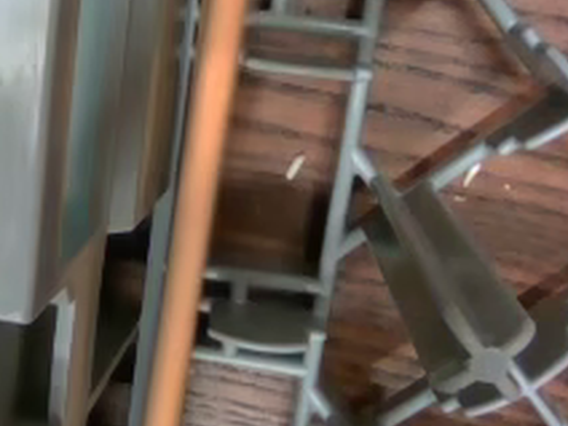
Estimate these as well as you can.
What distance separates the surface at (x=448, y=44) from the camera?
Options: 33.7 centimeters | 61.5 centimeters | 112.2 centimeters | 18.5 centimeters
18.5 centimeters
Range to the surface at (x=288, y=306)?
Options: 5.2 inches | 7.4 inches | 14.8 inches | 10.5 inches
7.4 inches
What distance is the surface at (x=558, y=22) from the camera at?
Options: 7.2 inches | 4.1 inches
7.2 inches
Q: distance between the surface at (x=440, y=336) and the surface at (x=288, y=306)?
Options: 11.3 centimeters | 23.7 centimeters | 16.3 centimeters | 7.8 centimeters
7.8 centimeters
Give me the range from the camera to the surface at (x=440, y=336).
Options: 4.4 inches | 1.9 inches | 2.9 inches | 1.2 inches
4.4 inches
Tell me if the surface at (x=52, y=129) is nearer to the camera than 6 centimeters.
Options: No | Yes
No
